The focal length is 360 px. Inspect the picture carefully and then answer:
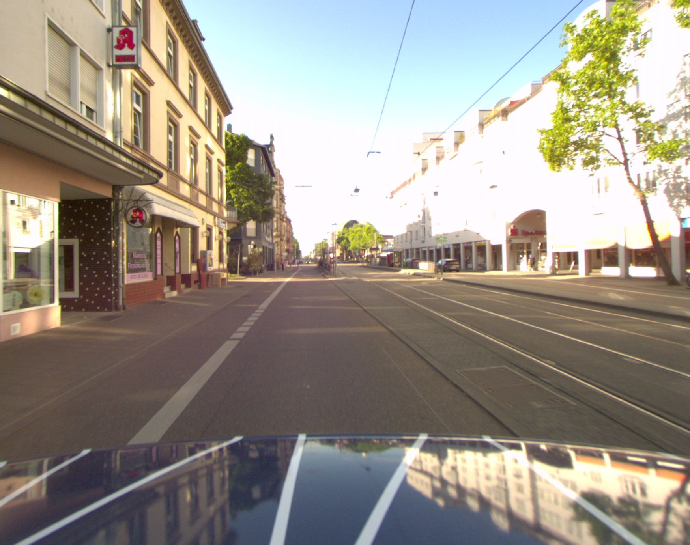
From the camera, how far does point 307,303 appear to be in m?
12.9

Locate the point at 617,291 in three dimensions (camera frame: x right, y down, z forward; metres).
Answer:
(12.36, 0.81, 18.32)

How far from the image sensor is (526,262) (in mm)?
40806

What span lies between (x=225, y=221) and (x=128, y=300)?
44.2 feet

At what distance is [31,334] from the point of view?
6.37 meters

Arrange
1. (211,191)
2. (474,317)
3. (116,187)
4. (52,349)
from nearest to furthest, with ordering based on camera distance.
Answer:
(52,349)
(116,187)
(474,317)
(211,191)

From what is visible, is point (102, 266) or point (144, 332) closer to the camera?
point (144, 332)

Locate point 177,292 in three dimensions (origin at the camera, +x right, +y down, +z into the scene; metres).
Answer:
(-6.95, 0.80, 14.10)

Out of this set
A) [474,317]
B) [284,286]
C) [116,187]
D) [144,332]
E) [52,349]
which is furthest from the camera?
[284,286]

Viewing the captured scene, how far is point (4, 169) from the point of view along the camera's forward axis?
18.5ft

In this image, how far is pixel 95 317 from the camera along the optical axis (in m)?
9.14

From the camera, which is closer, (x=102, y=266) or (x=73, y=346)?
(x=73, y=346)

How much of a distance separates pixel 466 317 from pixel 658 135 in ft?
56.0

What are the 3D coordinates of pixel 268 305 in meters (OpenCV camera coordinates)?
(-2.83, 1.18, 12.67)

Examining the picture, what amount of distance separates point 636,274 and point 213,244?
2923 cm

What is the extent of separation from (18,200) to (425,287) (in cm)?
1888

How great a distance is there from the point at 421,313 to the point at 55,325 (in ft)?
31.6

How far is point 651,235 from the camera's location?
64.6 feet

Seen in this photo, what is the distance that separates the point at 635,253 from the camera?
28000 mm

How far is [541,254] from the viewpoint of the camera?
133ft

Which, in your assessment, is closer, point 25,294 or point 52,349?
point 52,349

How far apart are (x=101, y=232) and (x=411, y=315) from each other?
8827 millimetres

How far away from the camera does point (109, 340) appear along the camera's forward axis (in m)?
6.88
